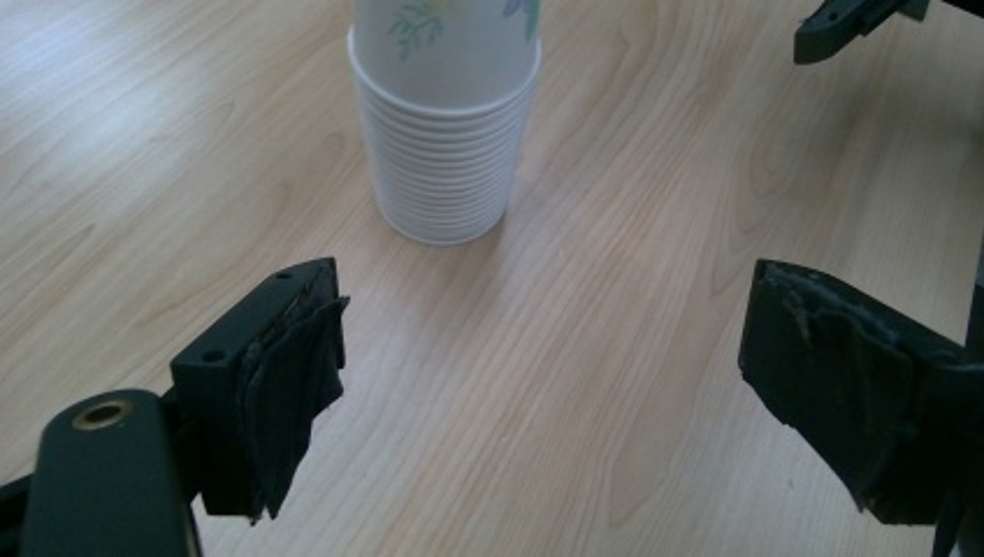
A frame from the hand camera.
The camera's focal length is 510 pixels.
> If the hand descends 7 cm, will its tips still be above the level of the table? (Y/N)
Y
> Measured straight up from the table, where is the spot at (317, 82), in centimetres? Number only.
0.0
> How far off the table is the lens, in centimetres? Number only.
23.0
